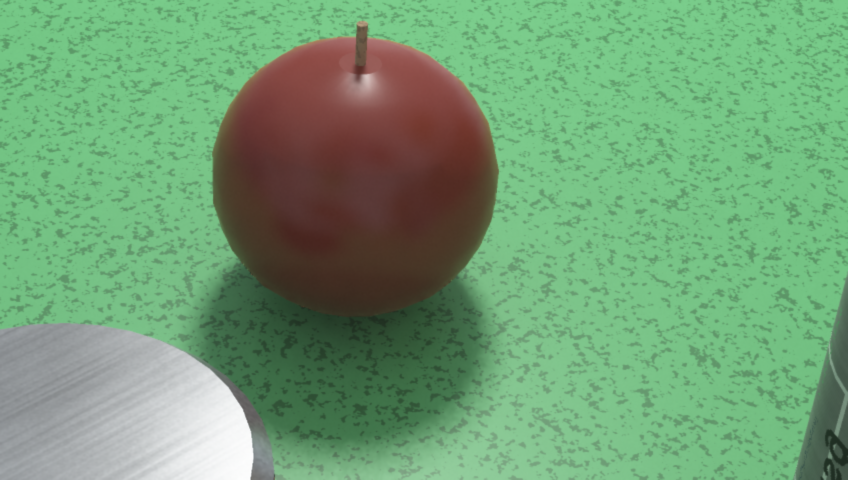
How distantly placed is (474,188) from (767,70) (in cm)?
16.2

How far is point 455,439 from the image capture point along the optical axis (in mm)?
390

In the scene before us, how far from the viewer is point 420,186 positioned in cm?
38.4

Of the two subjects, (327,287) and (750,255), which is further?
(750,255)

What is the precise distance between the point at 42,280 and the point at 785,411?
0.178m

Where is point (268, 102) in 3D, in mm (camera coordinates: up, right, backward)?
(30, -34, -391)

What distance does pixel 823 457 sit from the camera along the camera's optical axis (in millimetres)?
311

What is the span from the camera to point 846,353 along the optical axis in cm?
29.9

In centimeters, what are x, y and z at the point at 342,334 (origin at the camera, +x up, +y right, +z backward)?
(-2.2, -1.9, -41.5)

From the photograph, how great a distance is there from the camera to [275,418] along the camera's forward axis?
391mm

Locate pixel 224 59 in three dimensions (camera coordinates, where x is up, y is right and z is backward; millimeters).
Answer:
(52, -57, -509)

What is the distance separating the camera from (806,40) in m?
0.539

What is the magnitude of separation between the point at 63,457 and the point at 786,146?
0.797ft

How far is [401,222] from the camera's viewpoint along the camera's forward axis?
0.385 meters

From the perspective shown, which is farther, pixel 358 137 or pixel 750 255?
pixel 750 255

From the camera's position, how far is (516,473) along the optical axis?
382 millimetres

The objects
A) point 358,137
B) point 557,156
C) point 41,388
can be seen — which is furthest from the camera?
point 557,156

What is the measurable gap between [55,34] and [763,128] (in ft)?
0.673

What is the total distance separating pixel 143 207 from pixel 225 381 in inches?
4.39

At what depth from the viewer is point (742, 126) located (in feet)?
1.635

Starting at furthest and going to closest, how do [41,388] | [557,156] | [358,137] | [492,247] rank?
[557,156], [492,247], [358,137], [41,388]

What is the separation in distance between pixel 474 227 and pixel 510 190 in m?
0.069

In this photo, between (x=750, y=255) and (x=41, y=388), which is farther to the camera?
(x=750, y=255)
